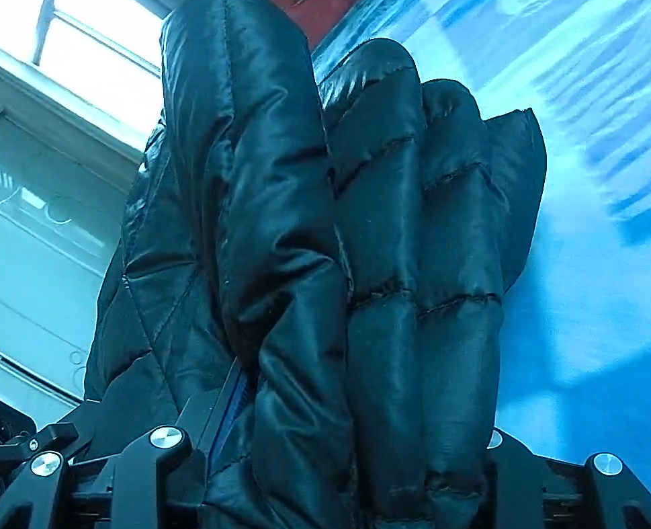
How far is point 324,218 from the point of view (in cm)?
9.1

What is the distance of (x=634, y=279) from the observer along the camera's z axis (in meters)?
0.116

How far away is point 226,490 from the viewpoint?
69 millimetres

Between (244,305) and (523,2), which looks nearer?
(244,305)

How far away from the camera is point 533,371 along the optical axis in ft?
0.448

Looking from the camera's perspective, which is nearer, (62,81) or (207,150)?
(207,150)

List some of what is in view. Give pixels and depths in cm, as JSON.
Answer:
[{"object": "jacket", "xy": [367, 261], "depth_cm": 9.1}]

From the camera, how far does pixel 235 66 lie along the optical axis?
0.106m

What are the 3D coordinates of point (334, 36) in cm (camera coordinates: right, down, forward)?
(2.3, -63.0, 102.5)

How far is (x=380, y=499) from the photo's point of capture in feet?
0.233

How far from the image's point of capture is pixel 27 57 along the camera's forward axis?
1857 mm

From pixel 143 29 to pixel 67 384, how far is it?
192.3 centimetres

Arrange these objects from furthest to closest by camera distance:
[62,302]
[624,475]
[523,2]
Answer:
[62,302], [523,2], [624,475]

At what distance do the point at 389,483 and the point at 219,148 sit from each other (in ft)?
0.286

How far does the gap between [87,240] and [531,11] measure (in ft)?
8.161

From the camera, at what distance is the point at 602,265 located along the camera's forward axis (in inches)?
5.16

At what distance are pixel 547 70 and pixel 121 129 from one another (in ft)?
7.780

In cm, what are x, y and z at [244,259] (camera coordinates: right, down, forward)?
(-1.8, -0.1, 8.9)
